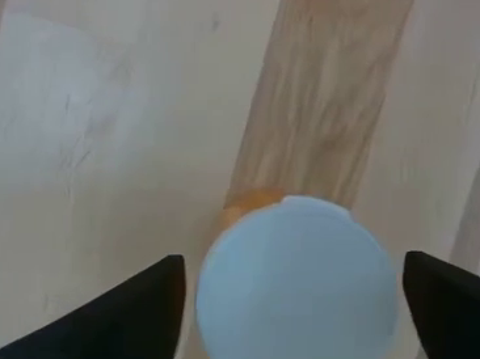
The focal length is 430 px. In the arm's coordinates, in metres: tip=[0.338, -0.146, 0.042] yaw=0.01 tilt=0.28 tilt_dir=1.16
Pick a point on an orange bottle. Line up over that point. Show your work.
Orange bottle: pixel (298, 295)
Going straight down, the gripper lands at: (292, 272)
Gap right in the image ≈ -0.002 m
Gap up in the image ≈ 0.000 m
Image right, in the arm's axes = (cos(yaw), sin(yaw)) = (cos(0.01), sin(0.01)) = (1.000, 0.010)
Image up, in the arm's axes = (-sin(yaw), cos(yaw)) = (-0.010, 1.000)
Move = gap right × image right + gap up × image up = -0.002 × (1.000, 0.010) + 0.000 × (-0.010, 1.000) = (-0.002, 0.000) m
New position = tip + move = (0.338, -0.146) + (-0.002, 0.000) = (0.336, -0.146) m
Distance to move = √((-0.002)² + 0.000²) = 0.002 m
Lined up to begin with (within 0.02 m)? 0.002 < 0.02, so yes
